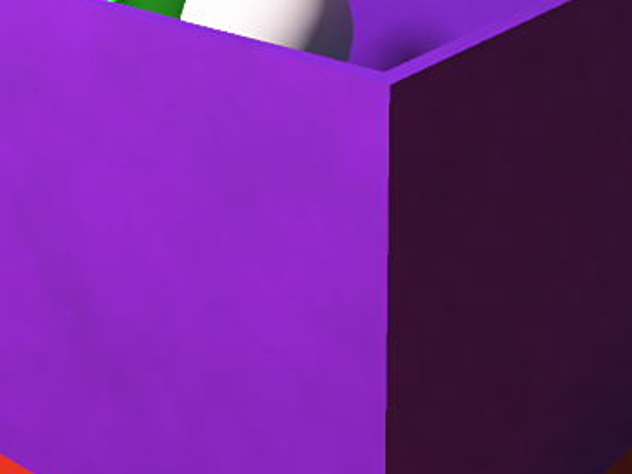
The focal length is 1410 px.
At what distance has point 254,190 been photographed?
17.69 inches

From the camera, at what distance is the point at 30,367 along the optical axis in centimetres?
57.4

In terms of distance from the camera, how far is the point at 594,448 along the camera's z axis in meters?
0.587

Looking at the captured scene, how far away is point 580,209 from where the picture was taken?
51.5cm

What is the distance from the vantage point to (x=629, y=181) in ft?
1.775

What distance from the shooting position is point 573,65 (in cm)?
48.0

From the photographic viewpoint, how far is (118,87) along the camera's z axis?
18.68 inches

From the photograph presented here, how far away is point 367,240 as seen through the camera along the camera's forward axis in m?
0.425

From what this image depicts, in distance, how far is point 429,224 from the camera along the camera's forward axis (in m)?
0.436
